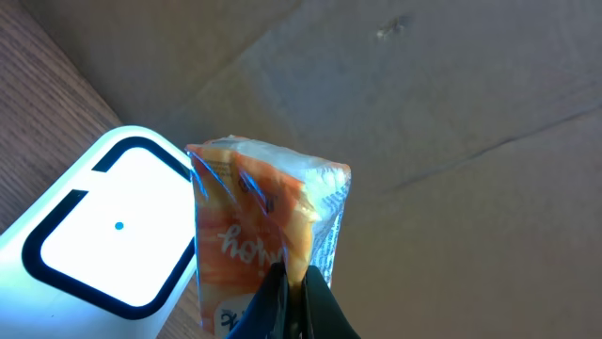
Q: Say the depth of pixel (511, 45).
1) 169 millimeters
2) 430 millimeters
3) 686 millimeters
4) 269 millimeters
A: 1) 169 millimeters
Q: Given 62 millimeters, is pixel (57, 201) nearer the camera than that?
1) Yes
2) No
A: 2) No
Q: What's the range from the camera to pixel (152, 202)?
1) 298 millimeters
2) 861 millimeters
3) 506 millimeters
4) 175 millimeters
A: 4) 175 millimeters
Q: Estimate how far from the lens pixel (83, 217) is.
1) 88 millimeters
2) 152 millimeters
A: 2) 152 millimeters
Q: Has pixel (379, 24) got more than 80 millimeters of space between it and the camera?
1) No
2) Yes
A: 2) Yes
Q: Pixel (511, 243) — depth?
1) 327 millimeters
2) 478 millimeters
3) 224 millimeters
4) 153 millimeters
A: 3) 224 millimeters
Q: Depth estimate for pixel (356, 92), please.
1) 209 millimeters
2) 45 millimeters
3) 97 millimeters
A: 1) 209 millimeters
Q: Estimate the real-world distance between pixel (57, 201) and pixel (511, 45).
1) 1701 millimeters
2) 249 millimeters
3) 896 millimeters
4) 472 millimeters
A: 2) 249 millimeters
